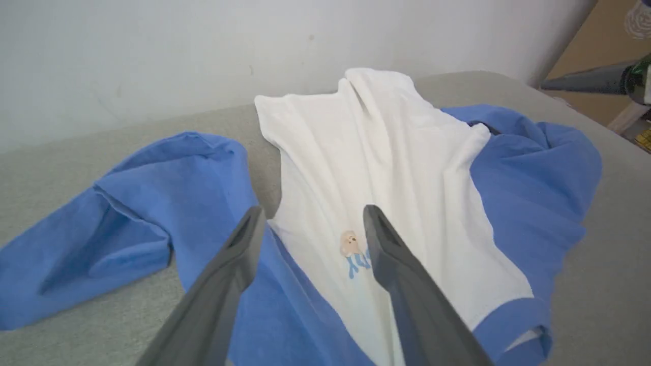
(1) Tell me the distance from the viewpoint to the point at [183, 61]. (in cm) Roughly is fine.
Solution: 44 centimetres.
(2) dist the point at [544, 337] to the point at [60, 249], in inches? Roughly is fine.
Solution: 13 inches.
